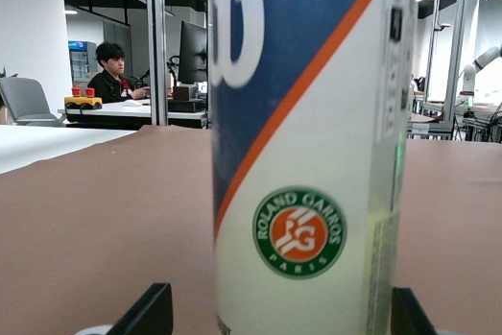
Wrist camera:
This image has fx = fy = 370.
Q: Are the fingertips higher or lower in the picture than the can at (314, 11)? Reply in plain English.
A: In the picture, the fingertips appear lower than the can at (314, 11).
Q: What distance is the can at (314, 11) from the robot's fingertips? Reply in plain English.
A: The can at (314, 11) sits 12.3 centimeters from the gripper's fingertips.
